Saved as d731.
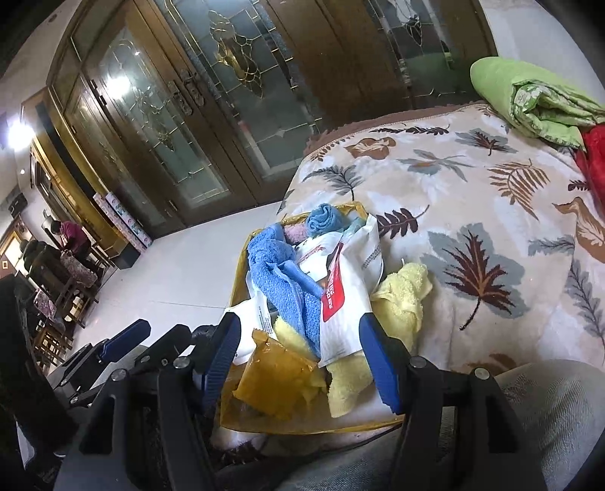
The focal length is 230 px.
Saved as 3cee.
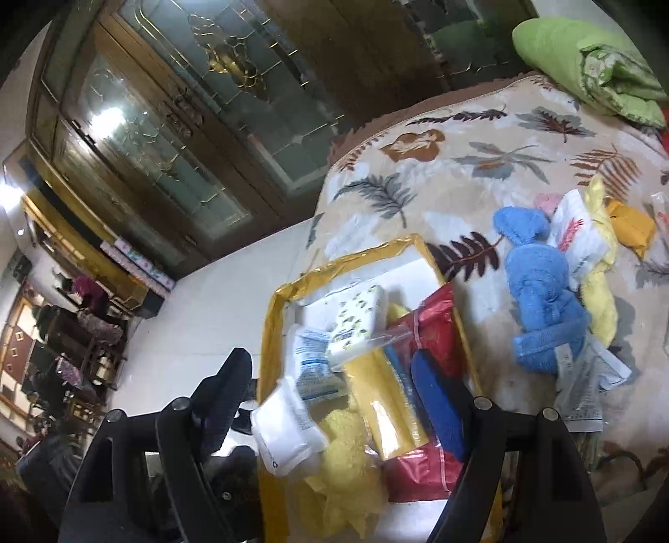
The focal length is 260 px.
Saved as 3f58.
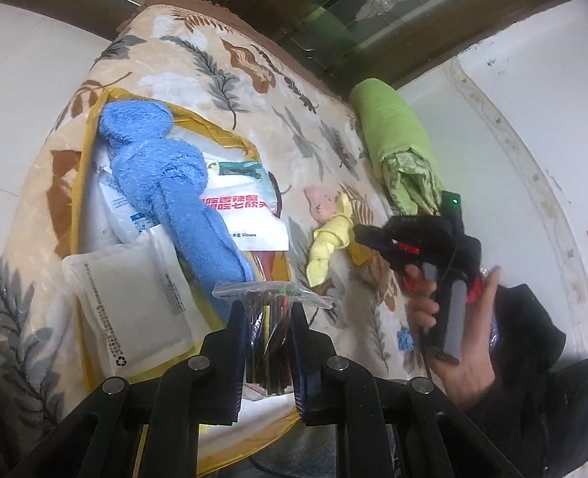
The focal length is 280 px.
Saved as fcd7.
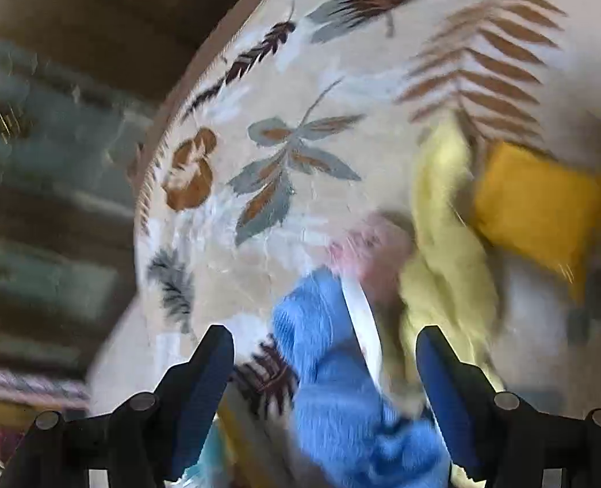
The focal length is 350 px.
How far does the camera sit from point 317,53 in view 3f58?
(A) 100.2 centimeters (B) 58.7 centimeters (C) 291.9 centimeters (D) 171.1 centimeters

(A)

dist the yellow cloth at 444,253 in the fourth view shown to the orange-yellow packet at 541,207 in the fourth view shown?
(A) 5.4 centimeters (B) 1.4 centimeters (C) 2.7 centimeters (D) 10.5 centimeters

(A)

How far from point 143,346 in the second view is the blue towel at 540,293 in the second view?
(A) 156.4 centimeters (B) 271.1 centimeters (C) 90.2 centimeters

(B)

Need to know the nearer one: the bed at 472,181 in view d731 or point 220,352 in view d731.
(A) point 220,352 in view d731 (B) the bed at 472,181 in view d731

(A)

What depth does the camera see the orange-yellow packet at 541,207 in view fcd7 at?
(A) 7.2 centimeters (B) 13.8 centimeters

(B)

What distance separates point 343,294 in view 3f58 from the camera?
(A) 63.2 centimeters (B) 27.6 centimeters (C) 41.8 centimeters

(C)

